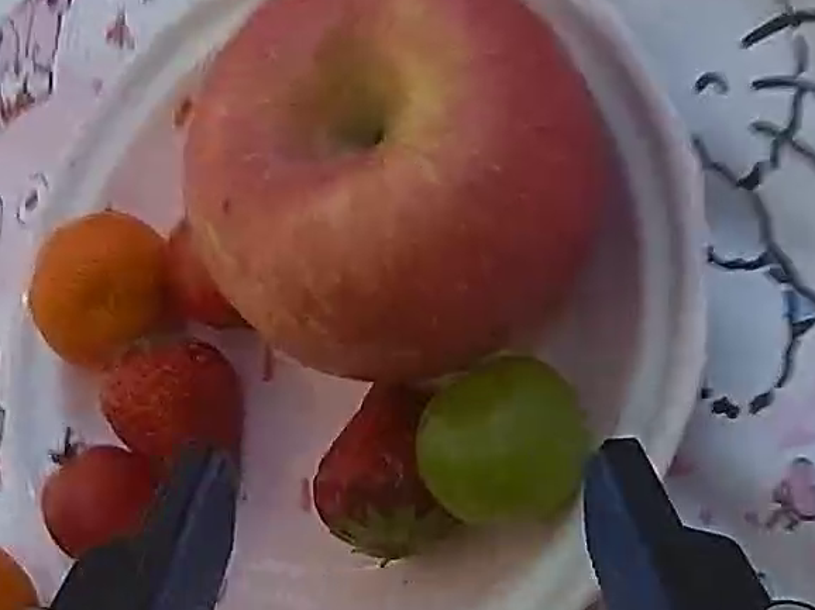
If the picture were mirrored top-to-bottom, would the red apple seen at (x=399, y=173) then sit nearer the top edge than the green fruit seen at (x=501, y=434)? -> No
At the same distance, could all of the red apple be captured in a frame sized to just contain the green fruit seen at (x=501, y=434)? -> No
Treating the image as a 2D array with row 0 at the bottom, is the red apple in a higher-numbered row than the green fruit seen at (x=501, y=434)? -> Yes
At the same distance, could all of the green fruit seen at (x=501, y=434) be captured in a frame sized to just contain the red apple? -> Yes
